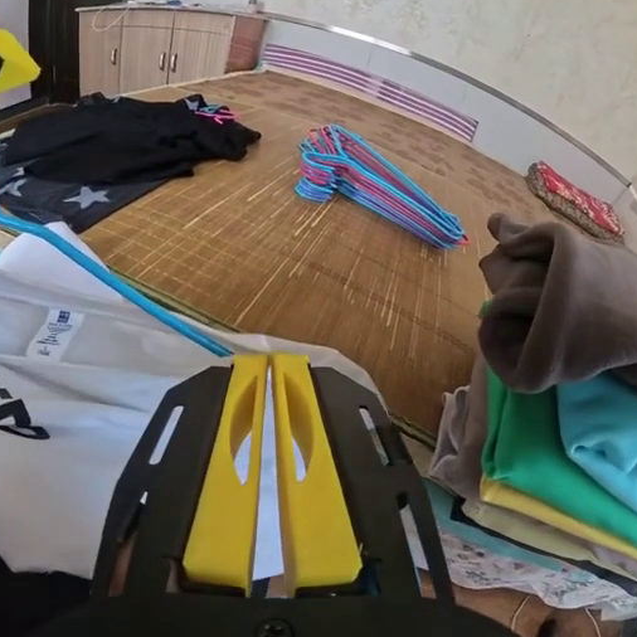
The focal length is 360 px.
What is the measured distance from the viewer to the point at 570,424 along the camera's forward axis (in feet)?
0.680

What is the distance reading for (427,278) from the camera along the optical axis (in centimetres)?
68.7

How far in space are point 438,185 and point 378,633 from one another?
132.7cm

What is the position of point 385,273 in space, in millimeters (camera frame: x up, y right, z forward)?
(83, 123, 646)

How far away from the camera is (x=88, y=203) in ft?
1.775

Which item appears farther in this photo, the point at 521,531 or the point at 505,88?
the point at 505,88

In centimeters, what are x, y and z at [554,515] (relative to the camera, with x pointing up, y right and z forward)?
(-15.4, 20.4, 23.2)

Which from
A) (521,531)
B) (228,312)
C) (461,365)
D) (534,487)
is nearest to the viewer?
(534,487)

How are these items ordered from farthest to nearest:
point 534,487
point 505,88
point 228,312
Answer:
point 505,88 → point 228,312 → point 534,487

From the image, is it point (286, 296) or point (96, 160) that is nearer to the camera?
point (286, 296)

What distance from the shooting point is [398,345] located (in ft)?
1.699

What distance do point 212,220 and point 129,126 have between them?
0.496m

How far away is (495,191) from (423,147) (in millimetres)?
389

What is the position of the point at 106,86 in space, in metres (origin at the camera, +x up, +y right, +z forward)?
(1.769, -1.477, 2.020)

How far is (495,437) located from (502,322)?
0.315 ft

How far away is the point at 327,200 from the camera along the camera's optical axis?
788 mm

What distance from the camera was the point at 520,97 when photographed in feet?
5.998

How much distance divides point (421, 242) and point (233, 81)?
5.077 feet

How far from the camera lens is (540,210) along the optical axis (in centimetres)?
157.4

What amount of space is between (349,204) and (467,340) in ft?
1.360

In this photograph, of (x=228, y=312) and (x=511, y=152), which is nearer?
(x=228, y=312)

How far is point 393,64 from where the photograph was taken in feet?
6.409

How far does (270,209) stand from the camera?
0.683 meters
